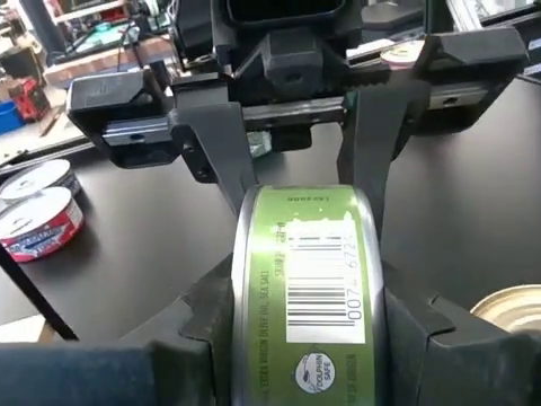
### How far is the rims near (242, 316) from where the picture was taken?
Roughly 8.0 centimetres

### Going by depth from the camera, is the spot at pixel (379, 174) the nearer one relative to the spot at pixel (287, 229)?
No

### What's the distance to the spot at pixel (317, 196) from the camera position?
Roughly 9.9 centimetres

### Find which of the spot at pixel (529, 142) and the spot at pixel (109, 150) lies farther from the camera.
The spot at pixel (529, 142)

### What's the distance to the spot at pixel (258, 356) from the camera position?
Roughly 7.6 centimetres

